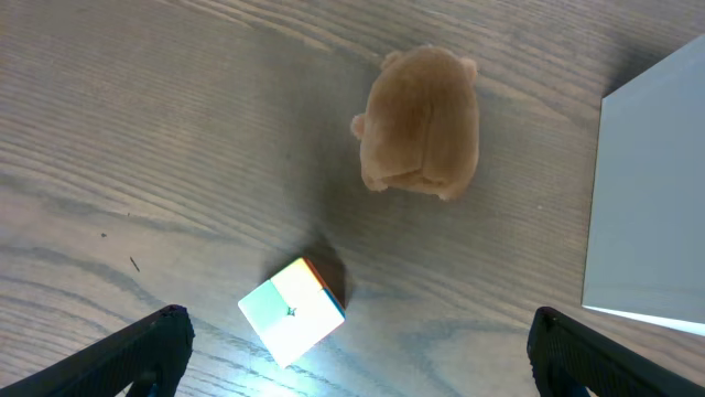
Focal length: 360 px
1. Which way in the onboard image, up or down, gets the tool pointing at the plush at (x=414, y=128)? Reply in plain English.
To line up on the plush at (x=414, y=128), the camera view shows the gripper should go up.
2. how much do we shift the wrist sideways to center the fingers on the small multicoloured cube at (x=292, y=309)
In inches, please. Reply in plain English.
Centering the tool tip on the small multicoloured cube at (x=292, y=309) calls for a sideways translation of 1.5 in to the left.
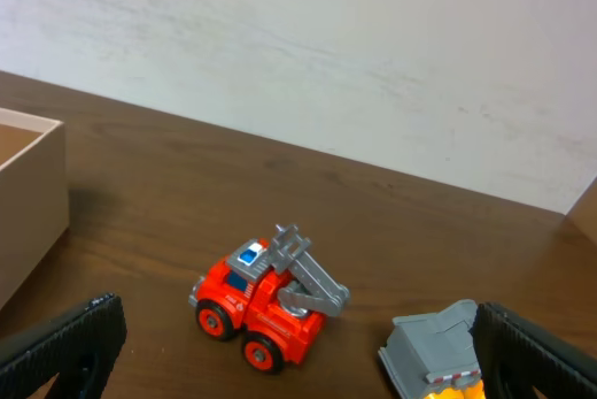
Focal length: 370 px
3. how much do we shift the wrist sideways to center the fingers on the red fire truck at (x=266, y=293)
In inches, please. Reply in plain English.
Centering the tool tip on the red fire truck at (x=266, y=293) calls for a sideways translation of 0.8 in to the left.
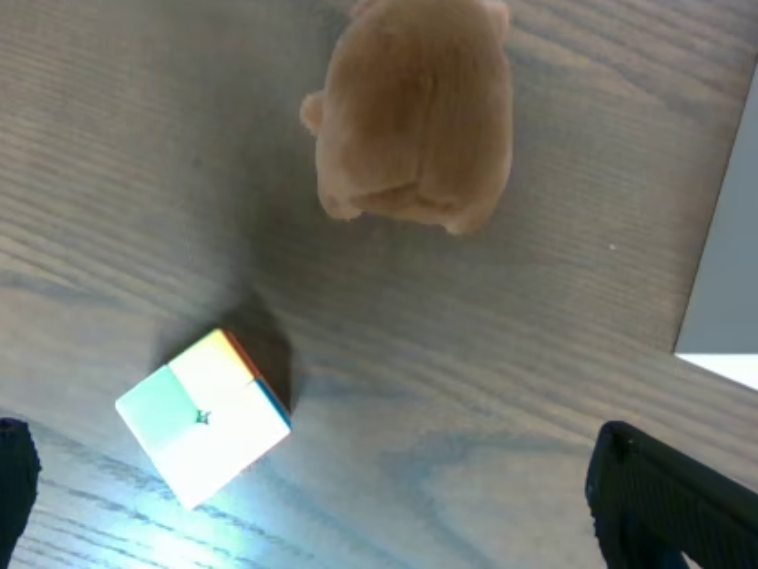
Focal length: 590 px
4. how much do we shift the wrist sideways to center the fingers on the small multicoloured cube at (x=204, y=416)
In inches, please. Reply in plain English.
Centering the tool tip on the small multicoloured cube at (x=204, y=416) calls for a sideways translation of 1.5 in to the left.
